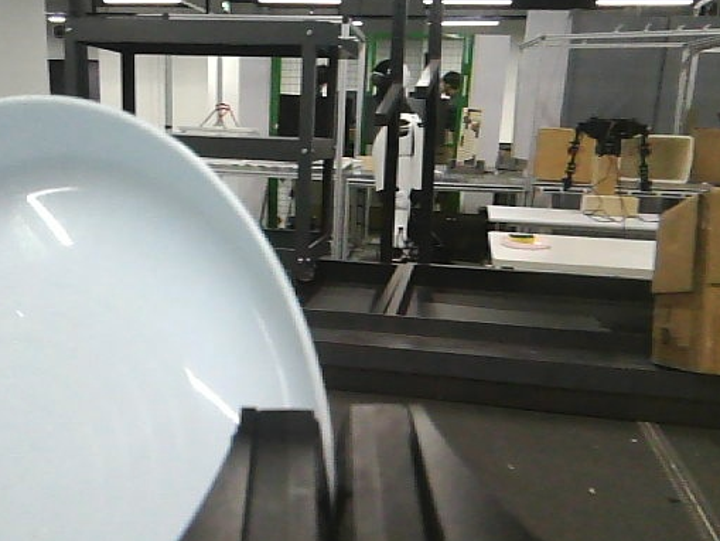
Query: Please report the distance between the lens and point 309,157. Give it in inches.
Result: 70.2 in or so.
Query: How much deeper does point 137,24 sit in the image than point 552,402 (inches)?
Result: Around 32.3 in, I think.
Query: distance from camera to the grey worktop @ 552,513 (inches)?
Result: The camera is 30.8 in from the grey worktop @ 552,513.
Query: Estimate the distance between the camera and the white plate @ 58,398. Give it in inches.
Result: 6.3 in.
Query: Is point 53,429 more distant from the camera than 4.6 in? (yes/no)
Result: yes
